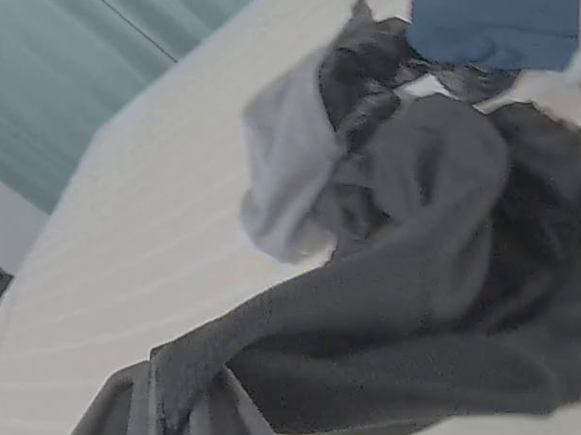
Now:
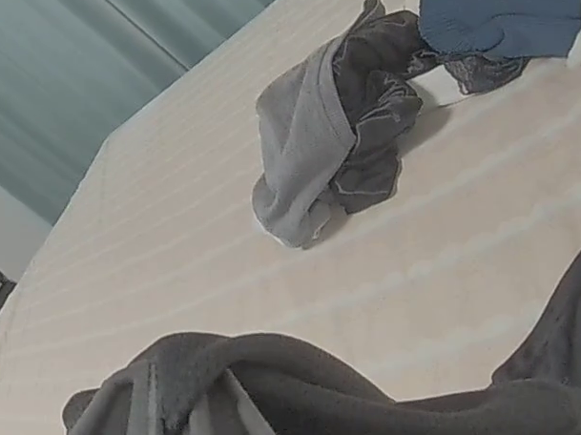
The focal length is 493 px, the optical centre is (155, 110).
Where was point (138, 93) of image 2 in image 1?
[128, 84]
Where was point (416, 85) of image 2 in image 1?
[404, 94]
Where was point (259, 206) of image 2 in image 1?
[246, 220]
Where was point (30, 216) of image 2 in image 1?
[25, 206]
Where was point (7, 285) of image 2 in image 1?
[3, 279]
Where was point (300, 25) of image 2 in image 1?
[289, 19]
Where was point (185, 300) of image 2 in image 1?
[176, 309]
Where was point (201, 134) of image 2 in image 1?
[190, 132]
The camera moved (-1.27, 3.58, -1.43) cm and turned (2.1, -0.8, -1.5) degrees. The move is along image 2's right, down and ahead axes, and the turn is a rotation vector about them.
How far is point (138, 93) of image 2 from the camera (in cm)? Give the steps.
Same point in image 1: (128, 84)
Lens distortion: small
Corrected for the turn = (128, 84) rotated by (-2.1, 0.8, 1.5) degrees = (135, 101)
Disparity in y = 101 - 93 = 8 px, too small to triangulate
Depth ≈ 217.3 cm
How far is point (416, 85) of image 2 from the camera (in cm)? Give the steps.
Same point in image 1: (404, 94)
Lens distortion: too large to triangulate
Depth ≈ 50.3 cm
